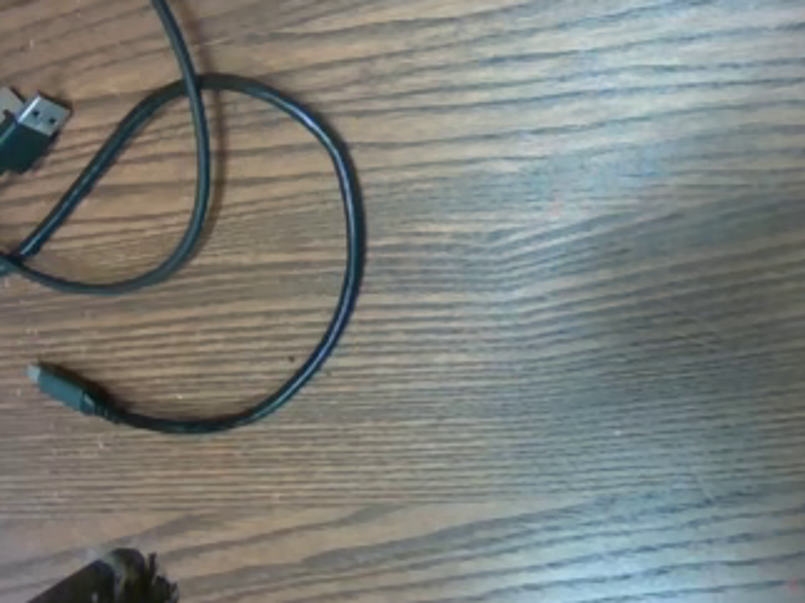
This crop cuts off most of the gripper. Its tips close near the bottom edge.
(1) Left/right offset of the plug located at (16, 148) with respect to the end effector? A rough figure will do.
Solution: 0.17 m to the left
(2) In the approach direction, what's the distance between the fingertips and the plug located at (16, 148)? A rough figure will do.
Solution: around 0.20 m
